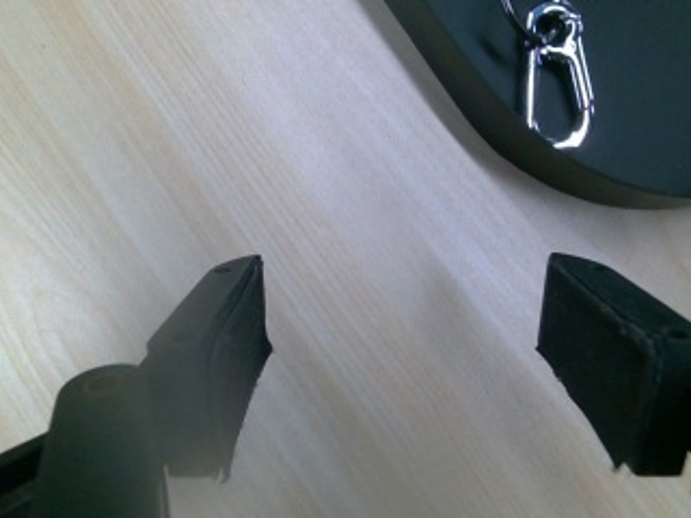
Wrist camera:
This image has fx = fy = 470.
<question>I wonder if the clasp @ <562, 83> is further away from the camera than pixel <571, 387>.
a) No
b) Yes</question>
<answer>b) Yes</answer>
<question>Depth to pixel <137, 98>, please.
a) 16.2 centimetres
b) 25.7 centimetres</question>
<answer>a) 16.2 centimetres</answer>
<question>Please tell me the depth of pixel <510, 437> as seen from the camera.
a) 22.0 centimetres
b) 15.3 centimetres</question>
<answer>b) 15.3 centimetres</answer>
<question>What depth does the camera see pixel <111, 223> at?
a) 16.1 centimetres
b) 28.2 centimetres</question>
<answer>a) 16.1 centimetres</answer>
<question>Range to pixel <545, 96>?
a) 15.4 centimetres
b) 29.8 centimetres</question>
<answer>a) 15.4 centimetres</answer>
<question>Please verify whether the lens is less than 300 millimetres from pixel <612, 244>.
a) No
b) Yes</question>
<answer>b) Yes</answer>
